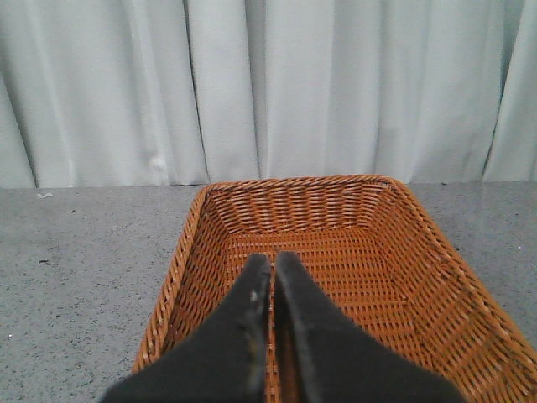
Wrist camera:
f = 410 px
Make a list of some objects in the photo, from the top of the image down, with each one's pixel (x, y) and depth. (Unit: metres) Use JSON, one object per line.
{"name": "white curtain", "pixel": [93, 92], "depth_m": 0.611}
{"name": "brown wicker basket", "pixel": [370, 245], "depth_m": 0.465}

